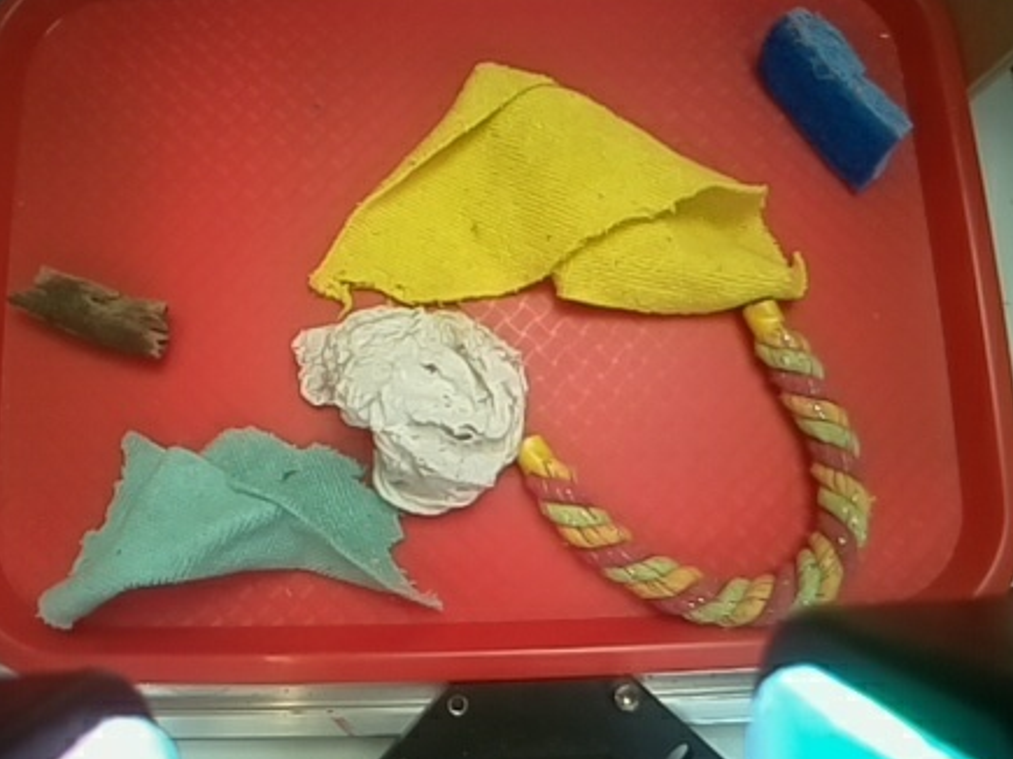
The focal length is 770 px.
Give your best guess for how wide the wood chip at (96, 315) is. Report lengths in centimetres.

About 2.2cm across.

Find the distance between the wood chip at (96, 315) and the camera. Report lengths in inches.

Roughly 11.0in from the viewpoint.

